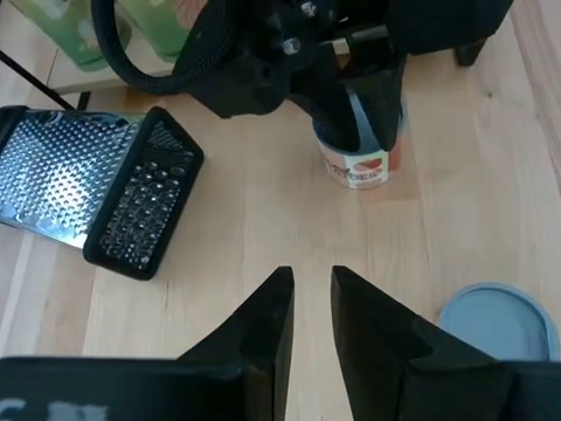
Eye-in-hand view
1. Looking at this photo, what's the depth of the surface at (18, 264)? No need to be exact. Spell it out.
Three hundred sixty-one millimetres.
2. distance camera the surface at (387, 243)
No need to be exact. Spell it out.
Two hundred eighty-six millimetres.
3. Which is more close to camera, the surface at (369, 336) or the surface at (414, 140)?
The surface at (369, 336).
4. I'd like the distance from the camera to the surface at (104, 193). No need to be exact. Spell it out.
Two hundred seventy millimetres.
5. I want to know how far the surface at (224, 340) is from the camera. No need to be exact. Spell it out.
Sixty-three millimetres.
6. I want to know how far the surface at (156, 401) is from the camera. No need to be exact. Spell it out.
Thirty-six millimetres.
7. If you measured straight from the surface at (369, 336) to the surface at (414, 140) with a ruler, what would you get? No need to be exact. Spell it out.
Two hundred sixty-nine millimetres.
